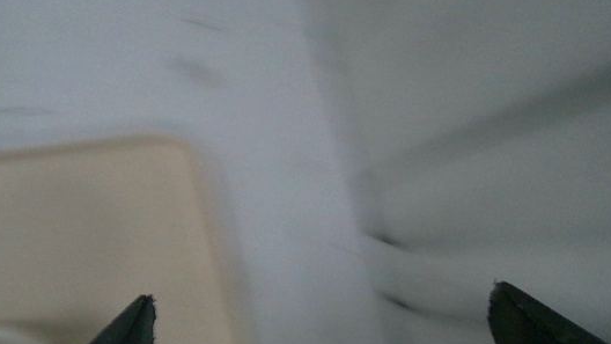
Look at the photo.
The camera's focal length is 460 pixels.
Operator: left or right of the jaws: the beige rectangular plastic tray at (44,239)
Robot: left
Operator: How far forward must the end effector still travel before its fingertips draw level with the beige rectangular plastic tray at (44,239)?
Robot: about 0.175 meters
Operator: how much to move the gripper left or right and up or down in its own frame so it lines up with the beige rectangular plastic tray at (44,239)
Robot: left: 0.156 meters, down: 0.110 meters
